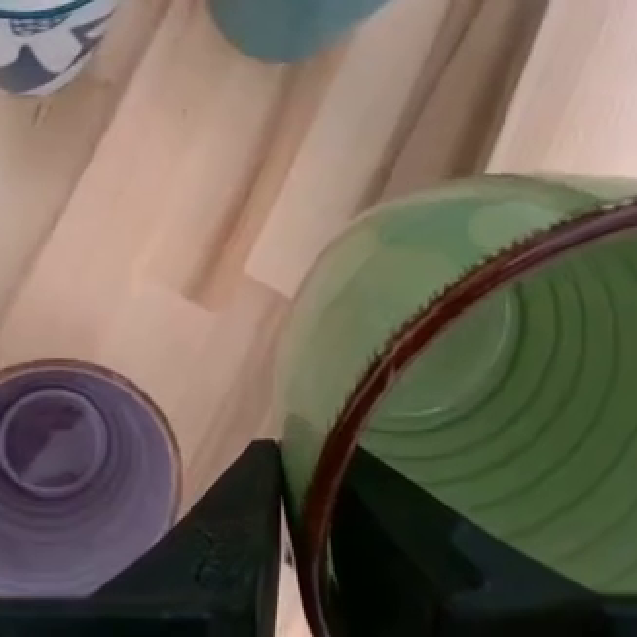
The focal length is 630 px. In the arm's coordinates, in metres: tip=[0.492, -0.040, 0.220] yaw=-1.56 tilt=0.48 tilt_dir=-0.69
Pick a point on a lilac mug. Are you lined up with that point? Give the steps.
Lilac mug: pixel (47, 474)
Where the gripper would land: (130, 392)
Gap right in the image ≈ -0.040 m
Gap up in the image ≈ -0.039 m
Image right, in the arm's axes = (cos(yaw), sin(yaw)) = (cos(-1.56), sin(-1.56)) = (0.011, -1.000)
Image up, in the arm's axes = (-sin(yaw), cos(yaw)) = (1.000, 0.011)
Move = gap right × image right + gap up × image up = -0.040 × (0.011, -1.000) + (-0.039) × (1.000, 0.011) = (-0.039, 0.040) m
New position = tip + move = (0.492, -0.040) + (-0.039, 0.040) = (0.453, 0.000) m
Length of the move = √((-0.039)² + 0.040²) = 0.056 m
Lined up (within 0.02 m)? 0.056 ≥ 0.02, so no
